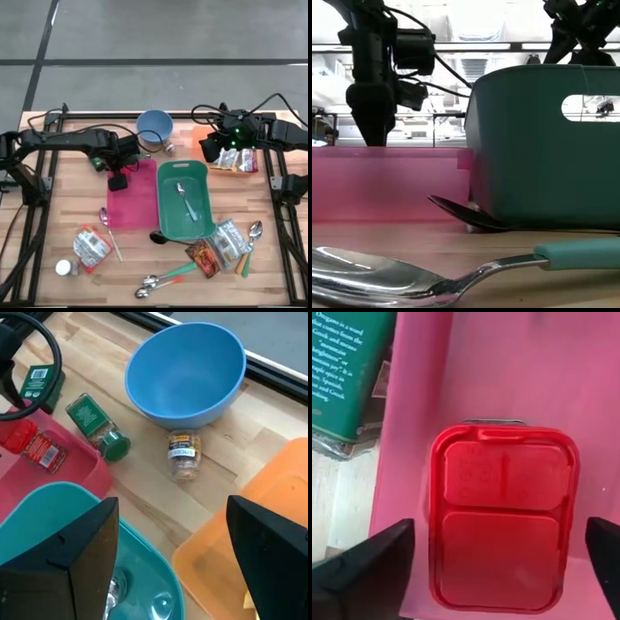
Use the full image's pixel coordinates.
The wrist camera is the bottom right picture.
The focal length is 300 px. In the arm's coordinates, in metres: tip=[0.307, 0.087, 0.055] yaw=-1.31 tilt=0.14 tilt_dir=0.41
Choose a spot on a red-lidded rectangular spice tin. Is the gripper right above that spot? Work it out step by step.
Red-lidded rectangular spice tin: at (501, 528)
Going straight down, the gripper lands at: (501, 529)
Gap right in the picture ≈ -0.002 m
Gap up in the picture ≈ 0.006 m
Picture right, in the arm's axes = (cos(yaw), sin(yaw)) = (cos(-1.31), sin(-1.31)) = (0.258, -0.966)
Picture up, in the arm's axes = (-sin(yaw), cos(yaw)) = (0.966, 0.258)
Move = gap right × picture right + gap up × picture up = -0.002 × (0.258, -0.966) + 0.006 × (0.966, 0.258) = (0.005, 0.003) m
New position = tip + move = (0.307, 0.087) + (0.005, 0.003) = (0.312, 0.090) m
Distance to move = √(0.005² + 0.003²) = 0.006 m
Lined up (within 0.02 m)? 0.006 < 0.02, so yes
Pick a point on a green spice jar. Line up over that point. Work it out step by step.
Green spice jar: at (326, 386)
Going straight down, the gripper lands at: (501, 529)
Gap right in the picture ≈ -0.073 m
Gap up in the picture ≈ 0.055 m
Picture right, in the arm's axes = (cos(yaw), sin(yaw)) = (cos(-1.31), sin(-1.31)) = (0.258, -0.966)
Picture up, in the arm's axes = (-sin(yaw), cos(yaw)) = (0.966, 0.258)
Move = gap right × picture right + gap up × picture up = -0.073 × (0.258, -0.966) + 0.055 × (0.966, 0.258) = (0.034, 0.085) m
New position = tip + move = (0.307, 0.087) + (0.034, 0.085) = (0.341, 0.172) m
Distance to move = √(0.034² + 0.085²) = 0.092 m
Already lined up (within 0.02 m)? 0.092 ≥ 0.02, so no
